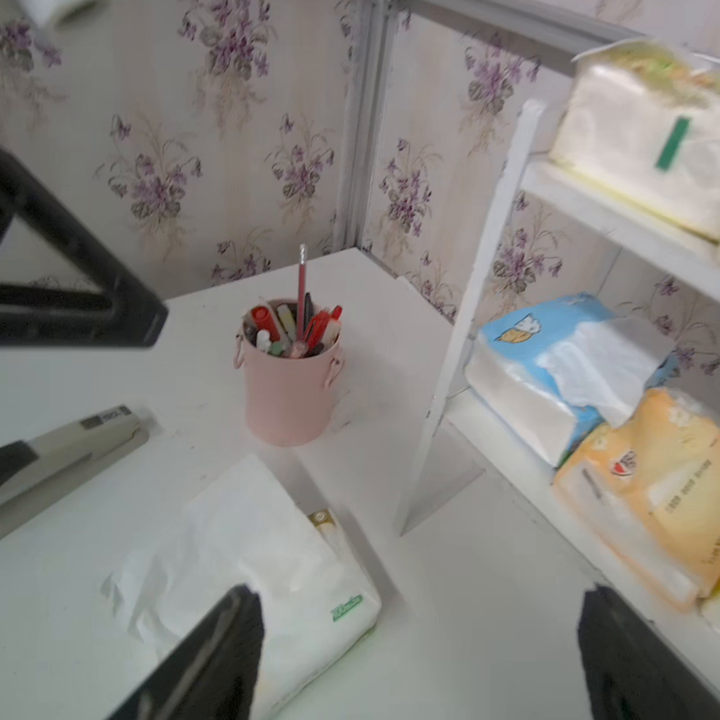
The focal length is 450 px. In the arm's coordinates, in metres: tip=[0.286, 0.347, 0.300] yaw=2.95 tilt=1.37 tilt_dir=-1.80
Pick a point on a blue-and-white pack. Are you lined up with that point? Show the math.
Blue-and-white pack: at (544, 380)
Where the gripper would land if lowered straight down: below the picture
Offset right in the picture ≈ 0.105 m
Offset up in the picture ≈ 0.184 m
Picture right, in the arm's axes = (cos(yaw), sin(yaw)) = (cos(2.95), sin(2.95)) = (-0.982, 0.190)
Picture up, in the arm's axes = (-sin(yaw), cos(yaw)) = (-0.190, -0.982)
Move = offset right · picture right + offset up · picture up = 0.105 · (-0.982, 0.190) + 0.184 · (-0.190, -0.982) = (-0.138, -0.161) m
New position = tip + move = (0.286, 0.347) + (-0.138, -0.161) = (0.148, 0.186) m
Distance to move = √((-0.138)² + (-0.161)²) = 0.212 m
Lined up (within 0.02 m)? 0.212 ≥ 0.02, so no
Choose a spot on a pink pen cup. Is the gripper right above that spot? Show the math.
Pink pen cup: at (289, 401)
Where the gripper would land if lowered straight down: below the picture
Offset right in the picture ≈ -0.082 m
Offset up in the picture ≈ 0.276 m
Picture right, in the arm's axes = (cos(yaw), sin(yaw)) = (cos(2.95), sin(2.95)) = (-0.982, 0.190)
Picture up, in the arm's axes = (-sin(yaw), cos(yaw)) = (-0.190, -0.982)
Move = offset right · picture right + offset up · picture up = -0.082 · (-0.982, 0.190) + 0.276 · (-0.190, -0.982) = (0.028, -0.287) m
New position = tip + move = (0.286, 0.347) + (0.028, -0.287) = (0.314, 0.060) m
Distance to move = √(0.028² + (-0.287)²) = 0.288 m
Lined up (within 0.02 m)? 0.288 ≥ 0.02, so no
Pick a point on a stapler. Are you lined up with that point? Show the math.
Stapler: at (34, 462)
Where the gripper would land if lowered straight down: below the picture
Offset right in the picture ≈ -0.265 m
Offset up in the picture ≈ 0.184 m
Picture right, in the arm's axes = (cos(yaw), sin(yaw)) = (cos(2.95), sin(2.95)) = (-0.982, 0.190)
Picture up, in the arm's axes = (-sin(yaw), cos(yaw)) = (-0.190, -0.982)
Move = offset right · picture right + offset up · picture up = -0.265 · (-0.982, 0.190) + 0.184 · (-0.190, -0.982) = (0.225, -0.231) m
New position = tip + move = (0.286, 0.347) + (0.225, -0.231) = (0.511, 0.116) m
Distance to move = √(0.225² + (-0.231)²) = 0.322 m
Lined up (within 0.02 m)? 0.322 ≥ 0.02, so no
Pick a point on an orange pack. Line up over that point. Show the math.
Orange pack: at (666, 490)
Where the gripper would land if lowered straight down: below the picture
Offset right in the picture ≈ 0.180 m
Offset up in the picture ≈ 0.128 m
Picture right, in the arm's axes = (cos(yaw), sin(yaw)) = (cos(2.95), sin(2.95)) = (-0.982, 0.190)
Picture up, in the arm's axes = (-sin(yaw), cos(yaw)) = (-0.190, -0.982)
Move = offset right · picture right + offset up · picture up = 0.180 · (-0.982, 0.190) + 0.128 · (-0.190, -0.982) = (-0.201, -0.091) m
New position = tip + move = (0.286, 0.347) + (-0.201, -0.091) = (0.085, 0.256) m
Distance to move = √((-0.201)² + (-0.091)²) = 0.221 m
Lined up already (within 0.02 m)? 0.221 ≥ 0.02, so no
